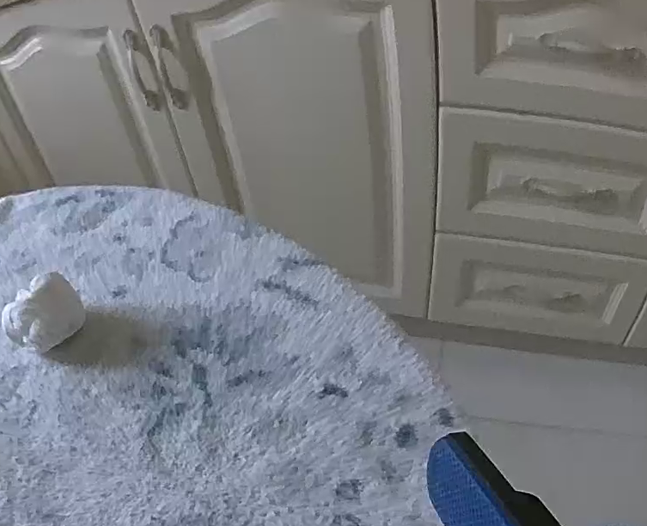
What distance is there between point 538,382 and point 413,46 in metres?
0.655

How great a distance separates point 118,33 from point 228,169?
270 millimetres

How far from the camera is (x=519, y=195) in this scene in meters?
0.716

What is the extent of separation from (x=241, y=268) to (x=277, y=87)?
0.499 meters

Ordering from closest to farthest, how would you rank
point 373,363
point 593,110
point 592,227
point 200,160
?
point 373,363 → point 593,110 → point 592,227 → point 200,160

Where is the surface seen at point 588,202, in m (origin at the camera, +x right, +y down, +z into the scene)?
(0.384, -0.087, 0.690)

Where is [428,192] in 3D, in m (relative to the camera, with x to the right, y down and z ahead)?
(0.154, -0.101, 0.755)

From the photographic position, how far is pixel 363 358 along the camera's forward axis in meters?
0.205

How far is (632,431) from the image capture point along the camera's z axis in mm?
841

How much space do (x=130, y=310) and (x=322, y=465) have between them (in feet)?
0.388

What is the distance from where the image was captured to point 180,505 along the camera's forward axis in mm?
166

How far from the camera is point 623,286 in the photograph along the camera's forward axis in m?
0.777

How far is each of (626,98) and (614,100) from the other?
17 mm

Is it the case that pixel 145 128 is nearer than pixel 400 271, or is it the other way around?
pixel 145 128

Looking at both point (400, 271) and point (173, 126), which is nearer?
point (173, 126)

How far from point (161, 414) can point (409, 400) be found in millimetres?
95

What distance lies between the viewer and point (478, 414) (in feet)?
2.981

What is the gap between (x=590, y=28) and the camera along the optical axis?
519 mm

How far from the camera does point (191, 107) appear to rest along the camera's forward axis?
2.410 ft

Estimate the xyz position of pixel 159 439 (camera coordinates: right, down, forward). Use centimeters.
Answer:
(-6.0, 6.7, 18.5)

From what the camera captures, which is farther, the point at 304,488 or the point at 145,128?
the point at 145,128

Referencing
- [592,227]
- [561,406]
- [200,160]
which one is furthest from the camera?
[561,406]

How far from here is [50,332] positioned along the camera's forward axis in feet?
0.683
